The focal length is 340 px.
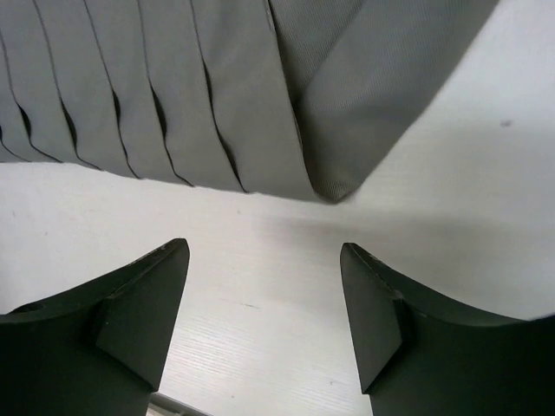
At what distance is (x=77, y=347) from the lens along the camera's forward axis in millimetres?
70

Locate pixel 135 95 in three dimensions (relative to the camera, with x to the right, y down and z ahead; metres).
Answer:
(-0.096, -0.080, 0.228)

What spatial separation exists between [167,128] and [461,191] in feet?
0.600

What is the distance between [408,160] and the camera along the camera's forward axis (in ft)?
0.617

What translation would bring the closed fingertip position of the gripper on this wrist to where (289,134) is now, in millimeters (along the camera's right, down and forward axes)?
(13, -61, 43)

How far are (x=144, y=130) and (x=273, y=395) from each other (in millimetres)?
248

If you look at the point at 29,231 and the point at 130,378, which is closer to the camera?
the point at 130,378

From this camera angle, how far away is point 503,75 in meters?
0.158

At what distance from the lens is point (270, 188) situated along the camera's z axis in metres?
0.216

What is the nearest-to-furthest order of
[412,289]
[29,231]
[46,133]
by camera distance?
[412,289] < [46,133] < [29,231]

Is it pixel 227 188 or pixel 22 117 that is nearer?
pixel 227 188

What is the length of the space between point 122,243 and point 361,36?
0.267 m

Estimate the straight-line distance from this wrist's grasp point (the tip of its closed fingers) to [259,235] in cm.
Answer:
9.7

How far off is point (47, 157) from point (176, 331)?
0.639 ft

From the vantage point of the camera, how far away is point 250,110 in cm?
19.6

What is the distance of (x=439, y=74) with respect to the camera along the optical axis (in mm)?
166

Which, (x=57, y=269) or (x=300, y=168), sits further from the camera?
(x=57, y=269)

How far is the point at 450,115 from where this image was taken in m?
0.172

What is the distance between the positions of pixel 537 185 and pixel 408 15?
0.342 feet

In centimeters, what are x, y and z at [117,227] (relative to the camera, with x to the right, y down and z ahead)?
(-14.8, 1.3, 31.3)

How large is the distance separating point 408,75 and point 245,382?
285 millimetres

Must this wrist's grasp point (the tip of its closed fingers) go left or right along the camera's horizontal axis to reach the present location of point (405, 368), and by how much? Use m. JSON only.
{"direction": "right", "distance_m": 0.036}

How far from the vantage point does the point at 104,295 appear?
0.283 ft

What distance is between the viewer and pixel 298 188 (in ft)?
0.675

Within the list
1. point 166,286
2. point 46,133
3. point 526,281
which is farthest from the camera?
point 46,133

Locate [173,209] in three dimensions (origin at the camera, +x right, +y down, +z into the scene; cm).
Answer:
(-8.4, -0.3, 27.4)

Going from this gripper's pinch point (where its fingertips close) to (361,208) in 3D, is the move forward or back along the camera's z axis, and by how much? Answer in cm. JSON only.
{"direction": "forward", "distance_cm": 5.9}
